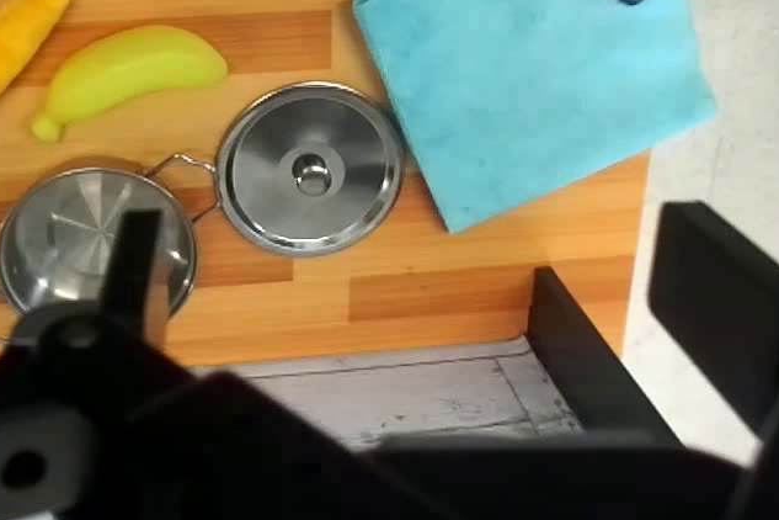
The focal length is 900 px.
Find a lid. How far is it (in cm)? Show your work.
Location: (309, 147)
Edges: (227, 219), (390, 121)
Span in pixels = sqrt((390 - 227)**2 + (219 - 121)**2) = 190 px
True span ~ 9.7 cm
Depth = focal length * true span / span in pixels = 900 * 9.7 / 190 = 45.9 cm
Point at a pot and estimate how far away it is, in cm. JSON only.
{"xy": [76, 229], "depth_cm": 46.4}
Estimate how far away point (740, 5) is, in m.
1.01
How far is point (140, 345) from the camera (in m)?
0.11
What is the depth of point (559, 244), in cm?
48.2
